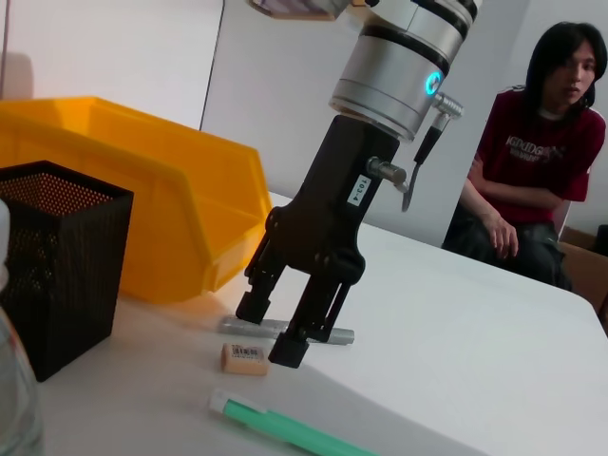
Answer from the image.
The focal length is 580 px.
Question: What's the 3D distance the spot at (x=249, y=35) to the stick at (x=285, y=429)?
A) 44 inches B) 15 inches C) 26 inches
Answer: C)

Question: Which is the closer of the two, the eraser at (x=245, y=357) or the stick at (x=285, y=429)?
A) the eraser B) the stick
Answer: B)

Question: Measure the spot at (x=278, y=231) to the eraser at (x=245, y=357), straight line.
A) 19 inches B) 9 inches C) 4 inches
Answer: C)

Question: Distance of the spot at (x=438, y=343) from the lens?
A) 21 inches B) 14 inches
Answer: A)

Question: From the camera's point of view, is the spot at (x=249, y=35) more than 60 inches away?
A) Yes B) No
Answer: B)

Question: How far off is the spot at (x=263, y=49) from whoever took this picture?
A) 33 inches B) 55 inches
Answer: A)

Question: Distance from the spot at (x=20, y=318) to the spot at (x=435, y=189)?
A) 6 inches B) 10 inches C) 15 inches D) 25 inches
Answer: D)

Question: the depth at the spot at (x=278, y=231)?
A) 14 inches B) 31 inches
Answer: A)

